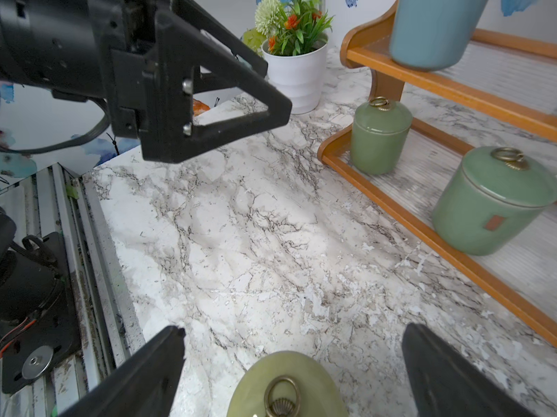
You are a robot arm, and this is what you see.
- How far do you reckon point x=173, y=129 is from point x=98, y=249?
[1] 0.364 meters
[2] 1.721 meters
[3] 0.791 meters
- [1] 0.364 meters
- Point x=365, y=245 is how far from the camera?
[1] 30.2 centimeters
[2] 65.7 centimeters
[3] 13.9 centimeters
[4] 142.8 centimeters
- [1] 30.2 centimeters
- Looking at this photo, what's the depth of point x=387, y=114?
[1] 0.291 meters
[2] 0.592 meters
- [1] 0.291 meters
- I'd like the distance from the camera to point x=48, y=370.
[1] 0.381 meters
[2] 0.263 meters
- [2] 0.263 meters
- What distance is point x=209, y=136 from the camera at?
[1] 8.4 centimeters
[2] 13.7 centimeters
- [2] 13.7 centimeters
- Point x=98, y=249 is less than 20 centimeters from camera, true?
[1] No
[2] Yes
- [1] No
